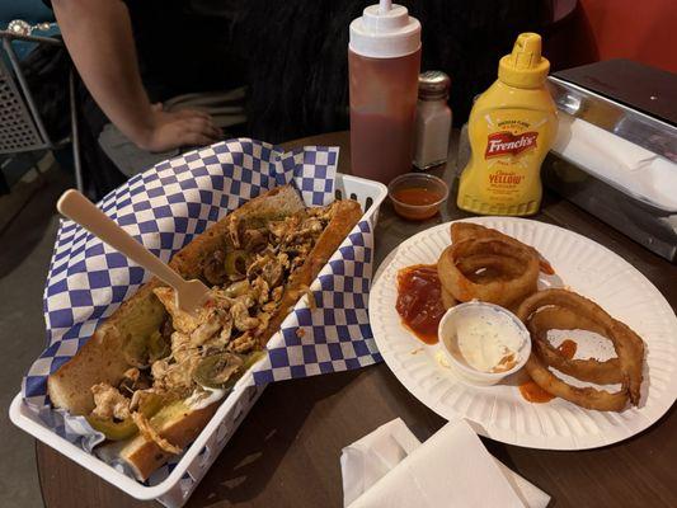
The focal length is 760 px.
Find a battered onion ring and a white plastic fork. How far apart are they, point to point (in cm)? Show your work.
Battered onion ring: at (611, 332), depth: about 53.3 cm
White plastic fork: at (130, 248), depth: about 49.4 cm
Gap across the image: about 33.3 cm
Depth gap = 53.3 - 49.4 = 3.9 cm
Distance = sqrt(gap across the image^2 + depth gap^2) = sqrt(33.3^2 + 3.9^2) = 33.5 cm
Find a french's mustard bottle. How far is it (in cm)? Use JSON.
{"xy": [511, 136], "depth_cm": 62.4}
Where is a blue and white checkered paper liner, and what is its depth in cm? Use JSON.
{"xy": [169, 230], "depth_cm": 57.8}
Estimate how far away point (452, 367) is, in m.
0.528
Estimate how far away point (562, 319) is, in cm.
55.6
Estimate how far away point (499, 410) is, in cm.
50.7
